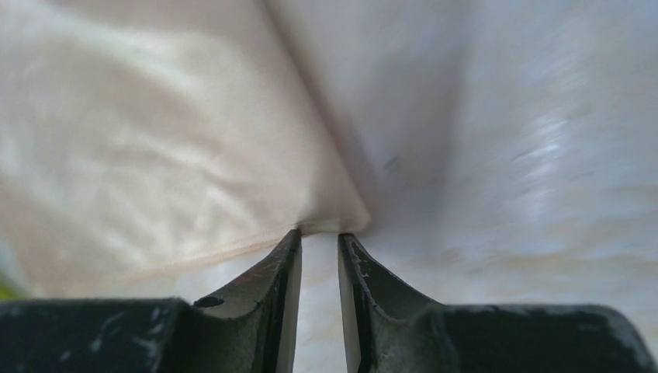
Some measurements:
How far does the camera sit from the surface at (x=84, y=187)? Approximately 19.7 cm
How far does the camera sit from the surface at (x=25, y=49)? Approximately 16.3 cm
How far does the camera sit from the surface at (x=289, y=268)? Approximately 10.9 cm
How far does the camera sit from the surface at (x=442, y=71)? Approximately 10.7 cm
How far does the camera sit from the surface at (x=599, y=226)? Approximately 11.2 cm
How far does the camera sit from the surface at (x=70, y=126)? Approximately 17.7 cm
